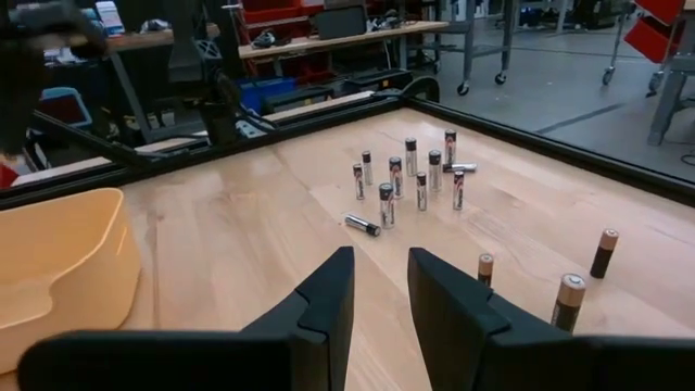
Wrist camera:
Query: Suppose this photo were printed on window glass so it reads correctly from indoors. Seen from indoors, is the silver battery at <411, 142> to the left or right of the dark battery at <609, 237>? Format: JSON
Result: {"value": "left"}
Query: Switching this landscape shot to portrait by rotating it 90 degrees to the left, is the silver battery at <411, 142> above or below the dark battery at <609, 237>? Format: JSON
Result: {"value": "below"}
Query: If the camera moved only as far as the silver battery at <411, 142> is away, would it still fall short of the dark battery at <609, 237>? Format: JSON
Result: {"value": "no"}
Query: If you counted objects on each side of the photo's vertical midline, which side's count, left or right, would leave out the yellow tray at <68, 248>? Format: JSON
Result: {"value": "right"}
Query: Would a gripper starting at the left edge of the image have less or more risk of hitting the yellow tray at <68, 248> than one at the right edge? Format: JSON
Result: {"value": "more"}
